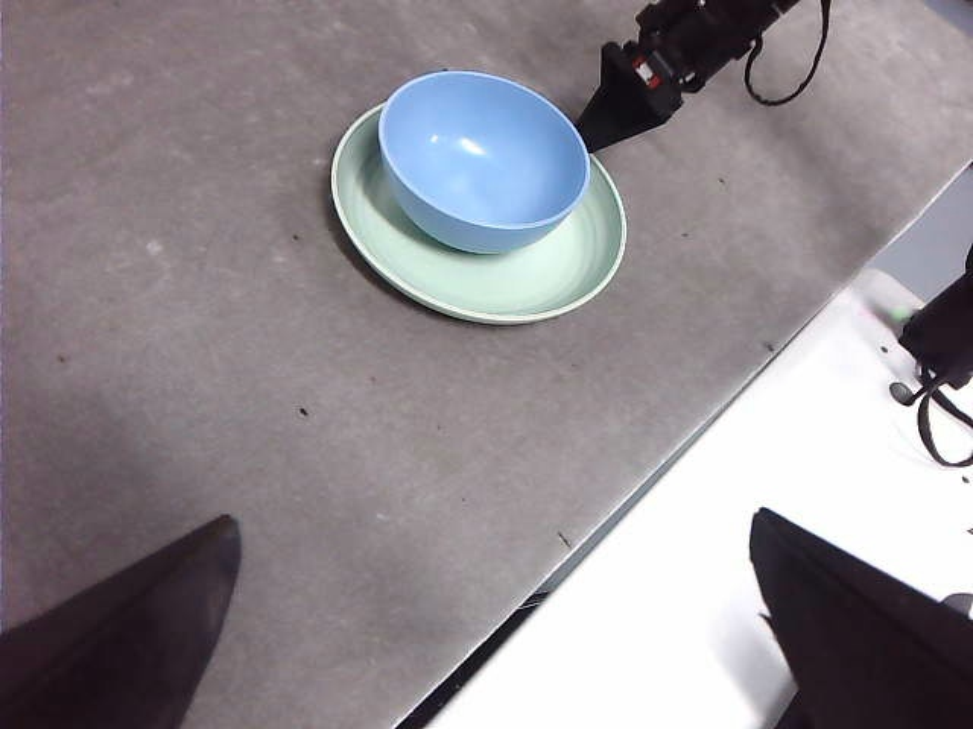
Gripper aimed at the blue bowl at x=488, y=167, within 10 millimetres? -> No.
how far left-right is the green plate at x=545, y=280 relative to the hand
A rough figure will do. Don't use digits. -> Right by thirty-one millimetres.
